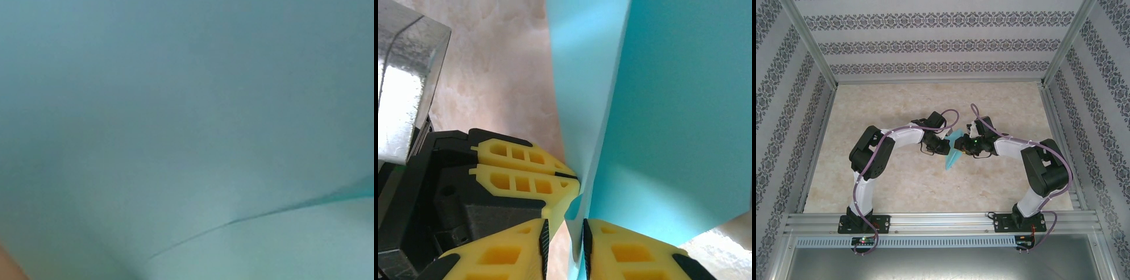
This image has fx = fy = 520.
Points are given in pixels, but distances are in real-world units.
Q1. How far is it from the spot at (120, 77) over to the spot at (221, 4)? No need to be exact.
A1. Around 1 inch.

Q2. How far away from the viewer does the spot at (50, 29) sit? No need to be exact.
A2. Around 3 inches.

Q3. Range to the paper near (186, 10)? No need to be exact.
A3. Around 4 inches.

